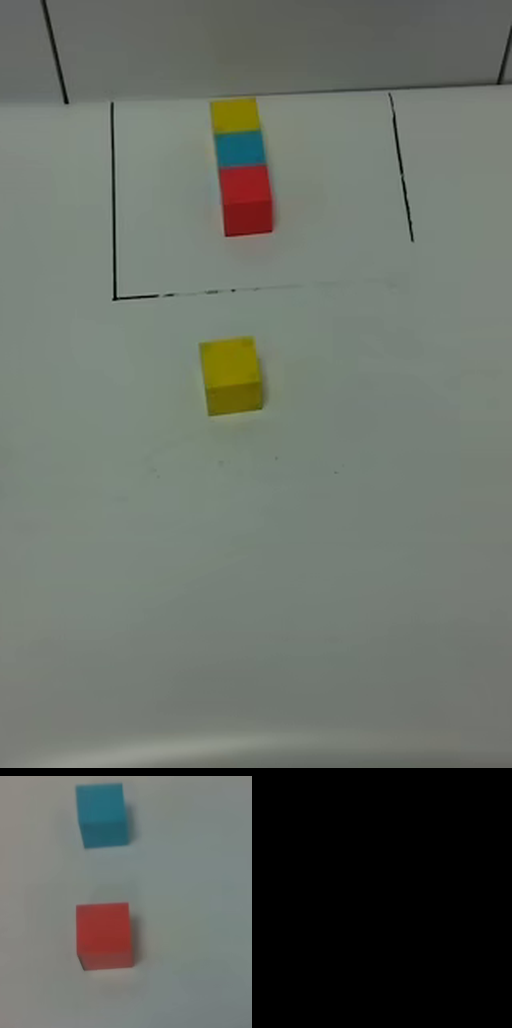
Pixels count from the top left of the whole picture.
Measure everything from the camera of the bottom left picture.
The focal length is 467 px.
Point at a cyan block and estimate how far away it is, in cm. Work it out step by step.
Position in the image: (103, 814)
Edges: (100, 784), (105, 846)
Size in pixels = √((105 − 100)² + (846 − 784)²) = 62 px
Actual size ≈ 5.1 cm
Depth = focal length × actual size / size in pixels = 467 × 5.1 / 62 = 38.4 cm
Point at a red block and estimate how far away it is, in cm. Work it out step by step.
Position in the image: (104, 935)
Edges: (103, 903), (106, 969)
Size in pixels = √((106 − 103)² + (969 − 903)²) = 66 px
Actual size ≈ 5.1 cm
Depth = focal length × actual size / size in pixels = 467 × 5.1 / 66 = 36.1 cm
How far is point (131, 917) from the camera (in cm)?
38.7
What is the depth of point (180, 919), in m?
0.388
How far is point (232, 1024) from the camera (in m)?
0.351
